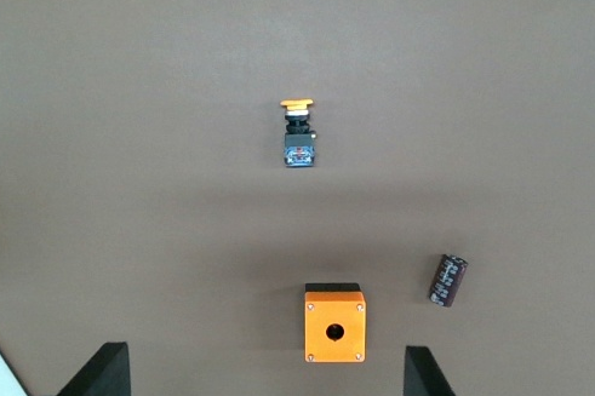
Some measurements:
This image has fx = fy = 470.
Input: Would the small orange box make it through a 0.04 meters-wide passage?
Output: nope
